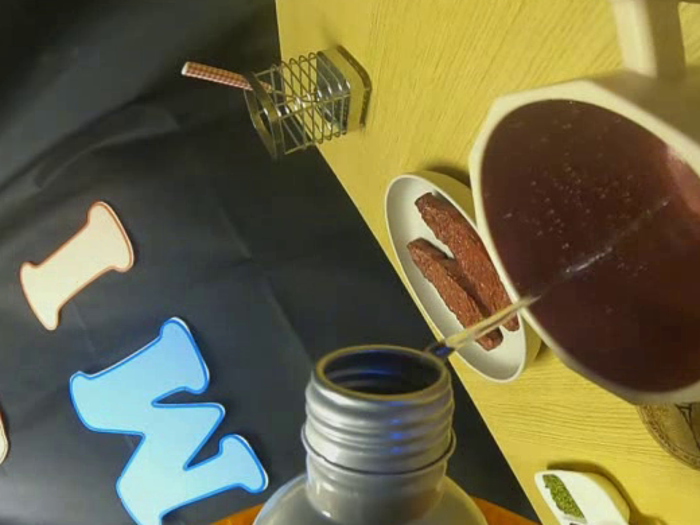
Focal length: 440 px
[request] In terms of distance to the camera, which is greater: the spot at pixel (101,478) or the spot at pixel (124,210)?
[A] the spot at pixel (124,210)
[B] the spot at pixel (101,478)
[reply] A
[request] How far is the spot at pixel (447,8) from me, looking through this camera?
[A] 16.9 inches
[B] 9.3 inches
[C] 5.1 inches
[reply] B
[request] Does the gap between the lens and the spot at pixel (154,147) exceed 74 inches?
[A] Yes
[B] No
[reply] B
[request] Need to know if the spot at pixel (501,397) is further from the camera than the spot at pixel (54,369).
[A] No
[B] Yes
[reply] A
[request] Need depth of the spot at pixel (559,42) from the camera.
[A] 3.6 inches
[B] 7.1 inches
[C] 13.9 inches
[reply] B
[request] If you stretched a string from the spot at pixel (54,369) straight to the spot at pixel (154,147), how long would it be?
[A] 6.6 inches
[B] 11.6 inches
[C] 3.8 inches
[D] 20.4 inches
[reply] D
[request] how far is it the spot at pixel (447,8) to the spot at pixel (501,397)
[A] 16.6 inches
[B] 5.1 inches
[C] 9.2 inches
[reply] A
